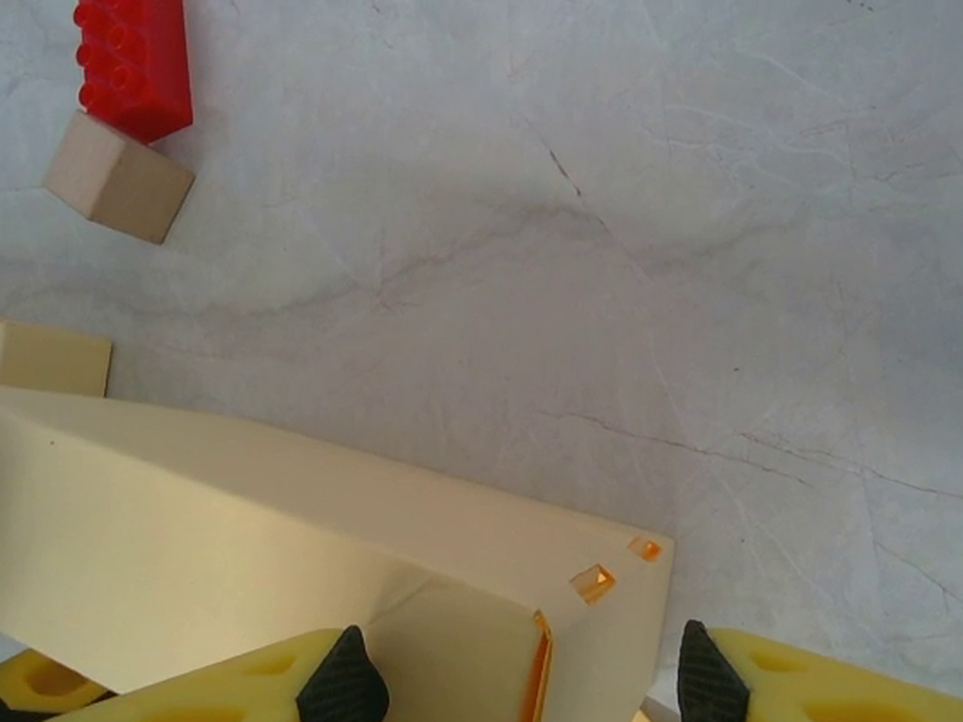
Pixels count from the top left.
Query: Measuring in pixels up from the bottom edge of the photo, is the cube @ (x=122, y=178) at a greater height than the red block @ (x=132, y=65)?
Result: No
Query: Measuring in pixels up from the bottom edge of the photo, is the red block @ (x=132, y=65) at a greater height than the cube @ (x=122, y=178)?
Result: Yes
